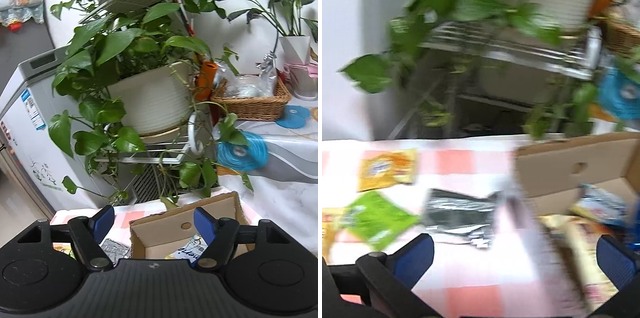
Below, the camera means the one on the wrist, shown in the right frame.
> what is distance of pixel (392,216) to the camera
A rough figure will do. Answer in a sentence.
By my estimate, pixel (392,216) is 12 in from the camera.
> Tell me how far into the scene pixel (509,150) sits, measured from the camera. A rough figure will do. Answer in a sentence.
Pixel (509,150) lies at roughly 18 in from the camera.
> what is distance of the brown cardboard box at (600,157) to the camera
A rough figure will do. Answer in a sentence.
The camera sees the brown cardboard box at (600,157) at a depth of 14 in.
